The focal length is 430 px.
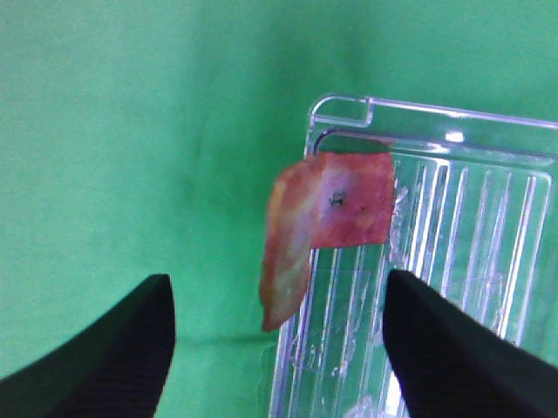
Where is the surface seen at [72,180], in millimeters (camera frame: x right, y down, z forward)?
(-90, -4, 191)

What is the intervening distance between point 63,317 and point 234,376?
84mm

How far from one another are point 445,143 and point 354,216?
0.056m

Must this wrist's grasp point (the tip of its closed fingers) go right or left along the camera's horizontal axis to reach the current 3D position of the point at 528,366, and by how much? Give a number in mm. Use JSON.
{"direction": "right", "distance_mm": 42}

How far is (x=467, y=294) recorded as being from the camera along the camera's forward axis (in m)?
0.214

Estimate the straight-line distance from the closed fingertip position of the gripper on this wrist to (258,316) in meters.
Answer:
0.091

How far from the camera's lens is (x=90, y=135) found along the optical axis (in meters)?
0.189

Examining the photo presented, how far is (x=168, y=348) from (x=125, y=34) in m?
0.135

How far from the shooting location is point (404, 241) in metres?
0.208

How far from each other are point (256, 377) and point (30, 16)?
19.0 centimetres

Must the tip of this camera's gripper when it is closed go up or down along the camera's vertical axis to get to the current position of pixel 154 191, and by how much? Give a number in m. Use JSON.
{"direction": "up", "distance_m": 0.031}

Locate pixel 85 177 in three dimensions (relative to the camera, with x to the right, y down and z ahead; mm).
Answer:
(-84, -6, 191)

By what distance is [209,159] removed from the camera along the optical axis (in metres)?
0.195

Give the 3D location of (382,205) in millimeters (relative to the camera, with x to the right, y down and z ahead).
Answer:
(49, 7, 200)

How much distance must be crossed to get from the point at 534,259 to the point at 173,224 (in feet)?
0.574

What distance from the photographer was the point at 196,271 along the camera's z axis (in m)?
0.201

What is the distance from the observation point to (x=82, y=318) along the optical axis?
198 mm

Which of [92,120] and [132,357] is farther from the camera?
[92,120]

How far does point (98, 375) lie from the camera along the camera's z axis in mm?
73

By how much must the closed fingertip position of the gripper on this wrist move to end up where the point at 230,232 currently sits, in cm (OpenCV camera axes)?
(-2.2, -1.2, 7.9)

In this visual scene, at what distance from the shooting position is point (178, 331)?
0.203 m

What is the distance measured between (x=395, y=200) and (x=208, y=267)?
3.68 inches

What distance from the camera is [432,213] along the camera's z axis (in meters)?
0.208
